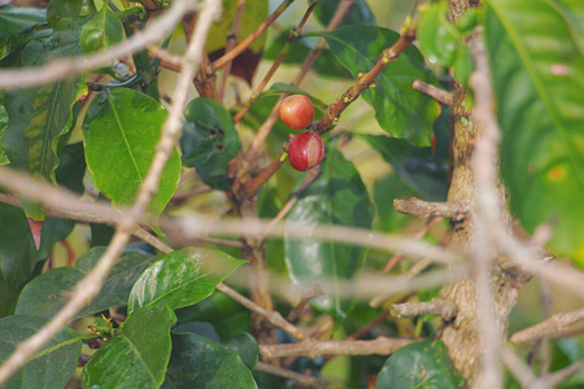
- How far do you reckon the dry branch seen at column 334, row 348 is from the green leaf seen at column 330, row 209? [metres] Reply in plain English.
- Straight-line distance, the dry branch seen at column 334, row 348 to the green leaf seen at column 330, row 209: 0.069 m.
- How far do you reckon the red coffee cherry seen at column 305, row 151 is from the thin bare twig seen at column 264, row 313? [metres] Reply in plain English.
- Straight-line distance, the red coffee cherry seen at column 305, row 151 to the thin bare twig seen at column 264, row 313: 0.079 m.
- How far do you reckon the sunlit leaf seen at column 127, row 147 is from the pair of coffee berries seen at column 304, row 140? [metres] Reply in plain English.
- Straight-line distance, the sunlit leaf seen at column 127, row 147 to the pair of coffee berries seen at column 304, row 140: 0.064 m.
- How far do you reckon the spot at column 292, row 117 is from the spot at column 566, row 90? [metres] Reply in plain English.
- Straight-line distance, the spot at column 292, row 117 to the spot at column 566, row 90: 0.110 m.
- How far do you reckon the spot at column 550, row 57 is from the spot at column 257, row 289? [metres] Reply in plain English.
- Straight-line distance, the spot at column 550, row 57 to the spot at column 257, row 289: 0.190 m.
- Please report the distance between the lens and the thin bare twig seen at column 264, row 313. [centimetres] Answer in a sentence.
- From where the picture was taken, the thin bare twig seen at column 264, row 313 is about 34.6 cm away.
